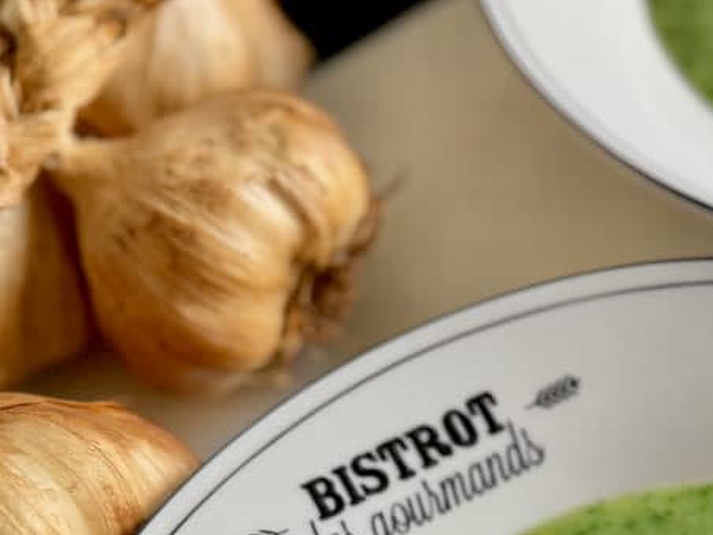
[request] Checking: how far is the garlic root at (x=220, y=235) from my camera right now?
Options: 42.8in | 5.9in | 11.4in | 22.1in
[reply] 22.1in
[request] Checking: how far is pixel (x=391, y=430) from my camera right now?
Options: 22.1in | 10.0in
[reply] 22.1in
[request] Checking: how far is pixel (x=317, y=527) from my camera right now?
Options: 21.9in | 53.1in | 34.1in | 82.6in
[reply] 21.9in
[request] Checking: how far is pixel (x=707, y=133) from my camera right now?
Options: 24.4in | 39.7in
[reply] 24.4in
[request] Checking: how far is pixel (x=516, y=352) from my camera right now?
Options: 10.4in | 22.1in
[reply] 22.1in
